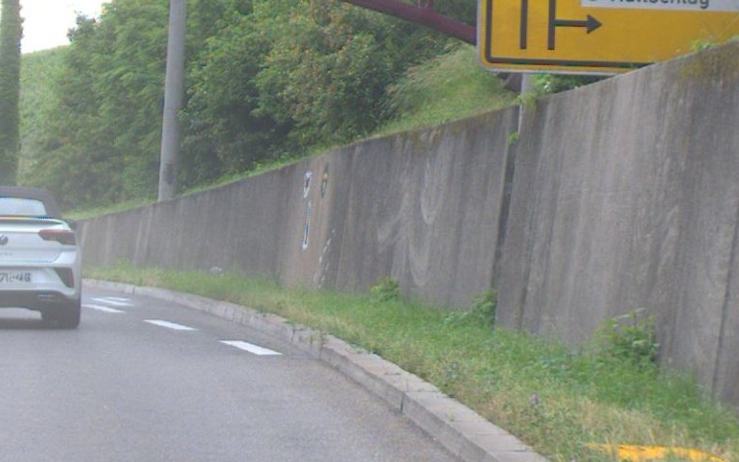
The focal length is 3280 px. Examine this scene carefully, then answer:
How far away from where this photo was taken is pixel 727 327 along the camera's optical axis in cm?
1974

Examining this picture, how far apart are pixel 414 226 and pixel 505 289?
7.25m

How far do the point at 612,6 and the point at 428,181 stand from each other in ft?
31.7

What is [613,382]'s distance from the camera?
20787 millimetres

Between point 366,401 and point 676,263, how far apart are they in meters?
2.60

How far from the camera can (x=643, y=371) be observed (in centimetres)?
2086

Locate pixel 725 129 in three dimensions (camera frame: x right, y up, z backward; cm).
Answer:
(224, 63, -2086)

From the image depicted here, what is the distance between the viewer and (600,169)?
26076 mm

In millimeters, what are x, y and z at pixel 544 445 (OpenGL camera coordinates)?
(958, -1168, -18074)

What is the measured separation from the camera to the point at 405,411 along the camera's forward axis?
2237 cm

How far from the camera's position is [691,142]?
21.9 metres

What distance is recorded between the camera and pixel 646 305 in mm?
22707

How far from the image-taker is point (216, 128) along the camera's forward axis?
65.0 m

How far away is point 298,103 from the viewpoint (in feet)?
191

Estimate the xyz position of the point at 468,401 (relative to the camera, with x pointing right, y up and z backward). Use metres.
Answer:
(0.65, -1.11, -21.65)

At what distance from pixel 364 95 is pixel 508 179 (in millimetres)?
21749

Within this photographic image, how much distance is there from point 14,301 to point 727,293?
51.1 ft
